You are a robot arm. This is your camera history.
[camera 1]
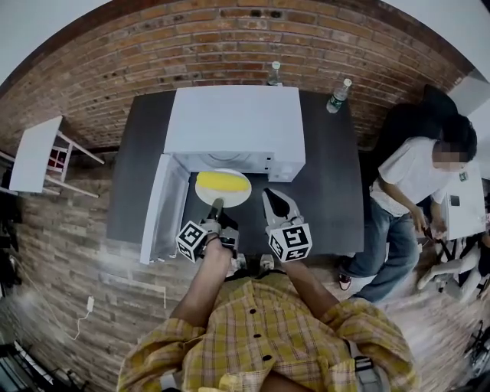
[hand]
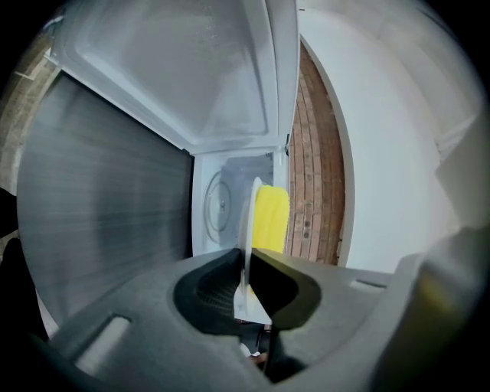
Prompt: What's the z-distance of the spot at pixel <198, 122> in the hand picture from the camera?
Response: 16.7 centimetres.

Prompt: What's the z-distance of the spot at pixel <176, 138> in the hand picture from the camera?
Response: 20.3 centimetres.

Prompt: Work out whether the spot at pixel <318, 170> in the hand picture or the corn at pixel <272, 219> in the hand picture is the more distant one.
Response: The spot at pixel <318, 170> in the hand picture.

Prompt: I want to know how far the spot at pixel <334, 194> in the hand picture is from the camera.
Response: 61.3 centimetres.

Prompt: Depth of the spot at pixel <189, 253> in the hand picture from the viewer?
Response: 28.2 centimetres.

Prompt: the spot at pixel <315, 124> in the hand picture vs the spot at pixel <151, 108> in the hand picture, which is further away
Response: The spot at pixel <315, 124> in the hand picture.

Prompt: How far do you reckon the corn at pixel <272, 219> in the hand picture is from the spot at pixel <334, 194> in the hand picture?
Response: 71.1 centimetres.

